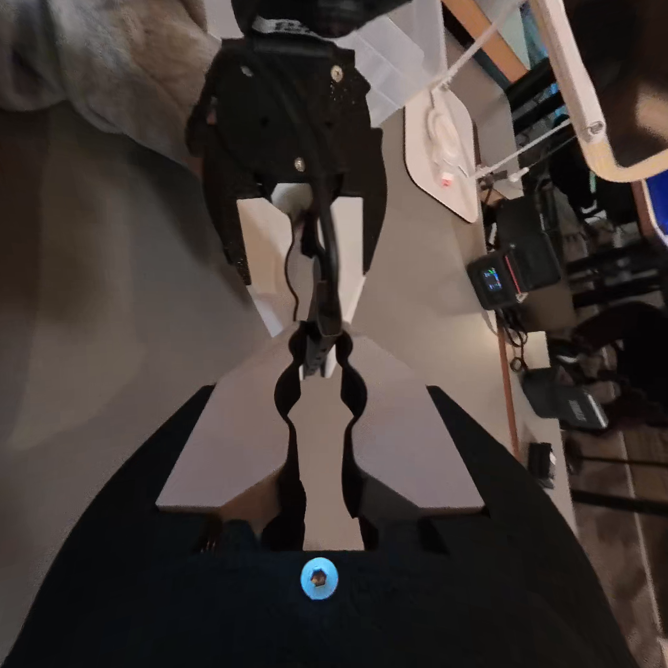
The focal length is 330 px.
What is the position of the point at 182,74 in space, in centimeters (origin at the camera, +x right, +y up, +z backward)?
(-8.7, 14.6, -19.2)

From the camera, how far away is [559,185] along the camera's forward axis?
2.205 meters

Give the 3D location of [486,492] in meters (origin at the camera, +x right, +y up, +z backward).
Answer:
(0.031, -0.033, -0.066)

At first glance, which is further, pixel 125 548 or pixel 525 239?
pixel 525 239

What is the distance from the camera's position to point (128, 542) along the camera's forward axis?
0.180 ft

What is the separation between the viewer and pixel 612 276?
1372 millimetres

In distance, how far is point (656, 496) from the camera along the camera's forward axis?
9.457 ft

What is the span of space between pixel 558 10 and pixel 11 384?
1.863 feet

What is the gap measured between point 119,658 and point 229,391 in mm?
59

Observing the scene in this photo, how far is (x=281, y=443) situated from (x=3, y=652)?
0.204 meters

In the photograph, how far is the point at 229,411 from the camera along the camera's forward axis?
0.085 meters

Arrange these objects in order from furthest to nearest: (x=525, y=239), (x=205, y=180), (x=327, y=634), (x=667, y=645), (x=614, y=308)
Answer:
(x=667, y=645), (x=614, y=308), (x=525, y=239), (x=205, y=180), (x=327, y=634)

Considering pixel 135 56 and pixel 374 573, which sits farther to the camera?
pixel 135 56

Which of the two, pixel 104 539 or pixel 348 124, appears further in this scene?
pixel 348 124

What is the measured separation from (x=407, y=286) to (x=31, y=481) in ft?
1.191

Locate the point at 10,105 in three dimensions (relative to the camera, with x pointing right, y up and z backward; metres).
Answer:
(-0.188, 0.131, -0.191)

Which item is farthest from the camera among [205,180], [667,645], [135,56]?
[667,645]

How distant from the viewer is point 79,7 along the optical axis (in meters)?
0.170

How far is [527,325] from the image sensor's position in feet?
1.861

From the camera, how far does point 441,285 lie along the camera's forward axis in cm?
43.8

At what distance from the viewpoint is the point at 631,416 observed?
4.857ft

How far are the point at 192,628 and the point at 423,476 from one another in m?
0.048

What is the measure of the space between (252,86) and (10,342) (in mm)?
180
